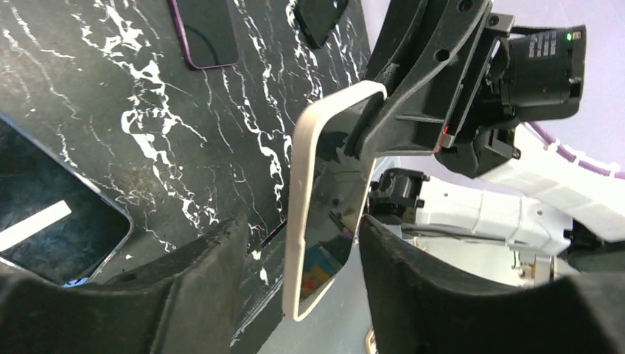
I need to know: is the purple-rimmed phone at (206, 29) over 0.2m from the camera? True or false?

True.

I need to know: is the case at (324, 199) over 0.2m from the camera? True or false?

False.

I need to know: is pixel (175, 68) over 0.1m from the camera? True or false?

True.

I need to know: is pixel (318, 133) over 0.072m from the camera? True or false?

True.

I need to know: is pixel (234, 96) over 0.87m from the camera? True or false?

False.

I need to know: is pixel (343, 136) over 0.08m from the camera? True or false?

True.

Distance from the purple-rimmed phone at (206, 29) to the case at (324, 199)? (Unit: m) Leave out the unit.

0.271

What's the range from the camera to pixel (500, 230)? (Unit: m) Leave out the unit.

0.441

